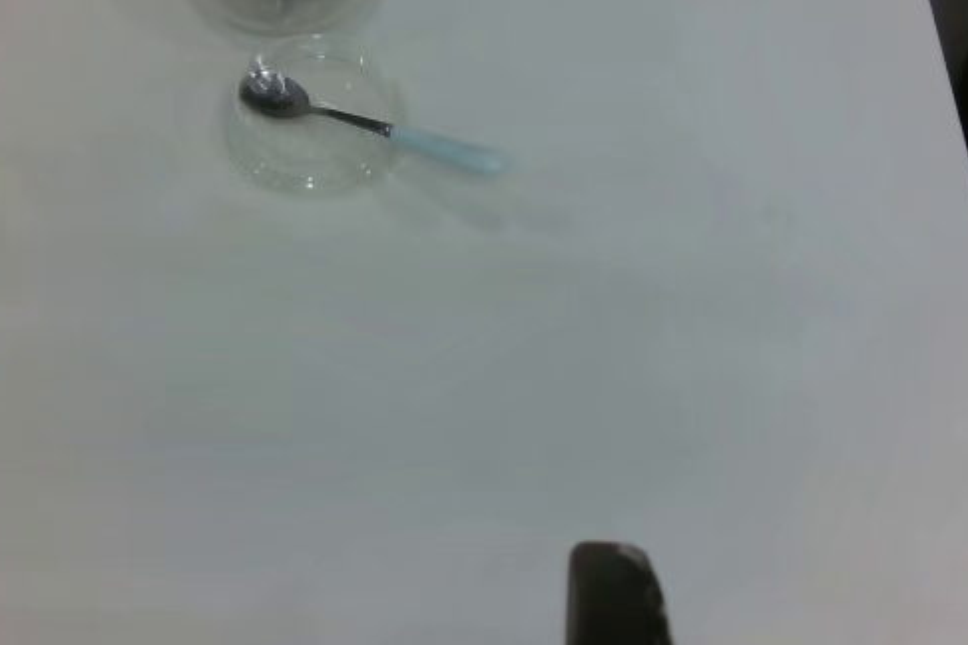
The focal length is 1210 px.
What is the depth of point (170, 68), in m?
0.591
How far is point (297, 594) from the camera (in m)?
0.463
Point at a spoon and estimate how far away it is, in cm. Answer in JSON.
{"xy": [267, 90], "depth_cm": 58.0}
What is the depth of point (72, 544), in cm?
47.0
